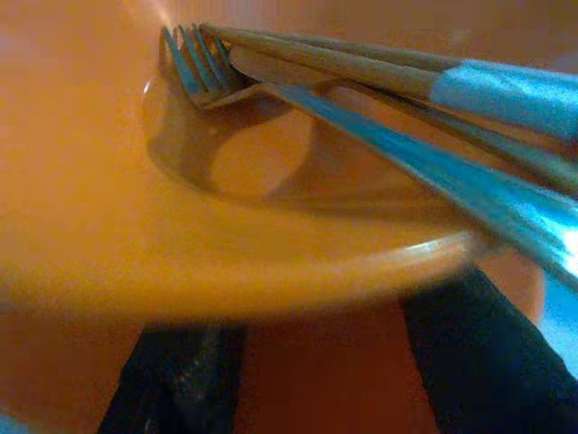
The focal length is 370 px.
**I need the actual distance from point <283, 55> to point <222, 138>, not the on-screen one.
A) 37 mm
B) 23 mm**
A

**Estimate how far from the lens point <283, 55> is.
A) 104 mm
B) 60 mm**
A

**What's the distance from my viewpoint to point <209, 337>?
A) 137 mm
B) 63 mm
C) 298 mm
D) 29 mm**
B

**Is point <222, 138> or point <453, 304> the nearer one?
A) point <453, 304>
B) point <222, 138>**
A

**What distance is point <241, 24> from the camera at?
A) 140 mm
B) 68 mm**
A

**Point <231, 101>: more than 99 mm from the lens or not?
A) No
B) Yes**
B

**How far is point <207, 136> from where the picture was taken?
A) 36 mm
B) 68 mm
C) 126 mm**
C

